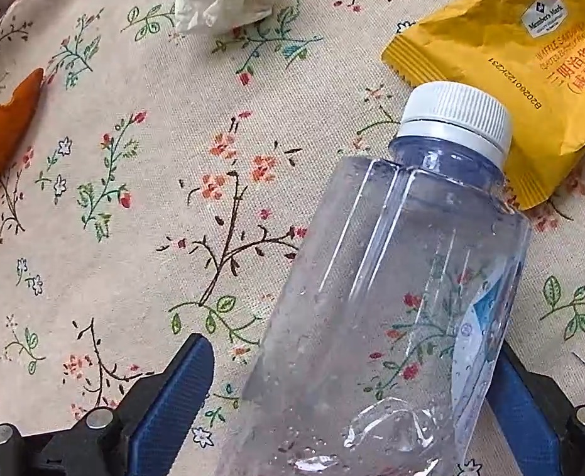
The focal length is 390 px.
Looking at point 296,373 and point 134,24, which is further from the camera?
point 134,24

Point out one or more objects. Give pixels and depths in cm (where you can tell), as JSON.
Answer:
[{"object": "floral tablecloth", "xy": [101, 261], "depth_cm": 14.3}, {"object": "yellow snack wrapper", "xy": [535, 73], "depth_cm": 10.5}, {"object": "clear plastic bottle", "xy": [365, 375]}]

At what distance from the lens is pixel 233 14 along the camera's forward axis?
0.124 m

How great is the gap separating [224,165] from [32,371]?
0.138 meters

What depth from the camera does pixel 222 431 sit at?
128mm

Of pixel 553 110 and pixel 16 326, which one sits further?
pixel 16 326

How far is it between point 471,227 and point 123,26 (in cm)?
17.3

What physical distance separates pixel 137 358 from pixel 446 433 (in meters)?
0.113

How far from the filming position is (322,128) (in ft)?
0.419

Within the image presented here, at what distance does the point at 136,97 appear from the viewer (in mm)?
145

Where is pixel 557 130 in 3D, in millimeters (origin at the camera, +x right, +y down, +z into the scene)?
(83, -35, 99)

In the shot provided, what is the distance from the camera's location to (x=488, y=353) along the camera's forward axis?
0.251ft

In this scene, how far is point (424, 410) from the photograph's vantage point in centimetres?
7.4

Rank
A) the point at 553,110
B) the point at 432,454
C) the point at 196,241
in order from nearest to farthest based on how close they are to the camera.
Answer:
the point at 432,454, the point at 553,110, the point at 196,241

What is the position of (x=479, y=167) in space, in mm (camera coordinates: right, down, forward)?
(45, -18, 86)

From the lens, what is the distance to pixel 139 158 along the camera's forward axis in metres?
0.143

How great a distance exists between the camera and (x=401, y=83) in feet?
0.406

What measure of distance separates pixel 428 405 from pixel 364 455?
0.018m
